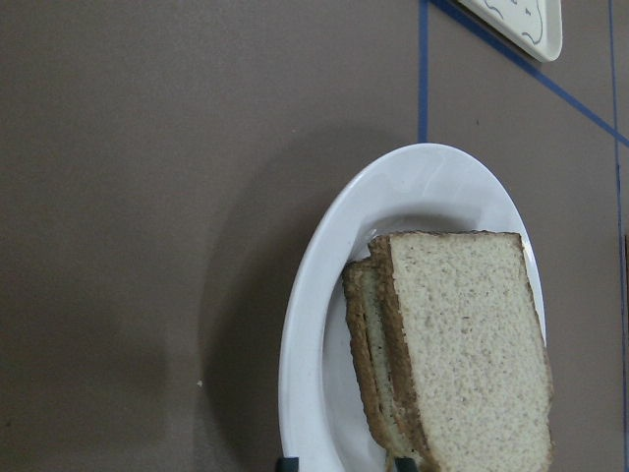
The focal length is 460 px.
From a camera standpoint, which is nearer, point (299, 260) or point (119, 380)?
point (119, 380)

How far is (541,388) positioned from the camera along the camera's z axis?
0.24m

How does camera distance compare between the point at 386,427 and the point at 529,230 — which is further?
the point at 529,230

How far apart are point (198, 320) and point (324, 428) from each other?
7.0 centimetres

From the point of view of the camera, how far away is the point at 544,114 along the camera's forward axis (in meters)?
0.42

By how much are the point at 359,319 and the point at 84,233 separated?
4.76 inches

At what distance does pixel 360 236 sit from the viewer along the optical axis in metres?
0.21

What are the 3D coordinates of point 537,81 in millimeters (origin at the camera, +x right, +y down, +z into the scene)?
(203, -144, 417)

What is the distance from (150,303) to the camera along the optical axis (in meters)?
0.17

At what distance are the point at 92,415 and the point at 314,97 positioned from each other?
0.17 metres

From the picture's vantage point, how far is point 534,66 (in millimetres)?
414

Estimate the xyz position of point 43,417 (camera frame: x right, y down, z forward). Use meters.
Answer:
(-0.089, 0.059, 0.150)

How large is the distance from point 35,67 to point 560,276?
437 millimetres

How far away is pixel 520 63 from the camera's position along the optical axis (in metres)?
0.40

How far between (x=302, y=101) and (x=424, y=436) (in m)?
0.17

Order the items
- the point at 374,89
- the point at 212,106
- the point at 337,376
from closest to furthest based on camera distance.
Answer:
the point at 212,106 < the point at 337,376 < the point at 374,89

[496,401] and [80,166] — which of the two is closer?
[80,166]

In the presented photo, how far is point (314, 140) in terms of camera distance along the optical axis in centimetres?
23.4

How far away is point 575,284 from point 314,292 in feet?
1.22

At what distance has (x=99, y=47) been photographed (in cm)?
16.8

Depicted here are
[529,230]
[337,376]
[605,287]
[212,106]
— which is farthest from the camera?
[605,287]

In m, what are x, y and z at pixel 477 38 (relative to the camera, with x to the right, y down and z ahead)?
(0.124, -0.153, 0.350)

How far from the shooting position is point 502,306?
23.9cm
